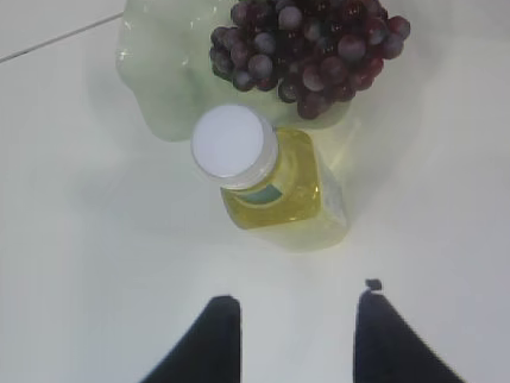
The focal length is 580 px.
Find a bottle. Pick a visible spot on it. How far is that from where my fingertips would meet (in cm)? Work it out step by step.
Where the fingertips would meet: at (299, 355), depth: about 12.0 cm
Bottle: at (281, 195), depth: about 32.8 cm
Ahead = object depth - fingertip depth = 32.8 - 12.0 = 20.8 cm
Right of the fingertips: about -0.6 cm
Down from the fingertips: about -2.8 cm
Straight-line distance = sqrt(ahead^2 + right^2 + down^2) = sqrt(20.8^2 + (-0.6)^2 + (-2.8)^2) = 21.0 cm
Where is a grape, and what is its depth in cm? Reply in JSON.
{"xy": [352, 49], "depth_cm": 39.2}
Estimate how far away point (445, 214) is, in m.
0.449
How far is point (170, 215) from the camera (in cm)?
50.6
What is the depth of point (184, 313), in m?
0.481
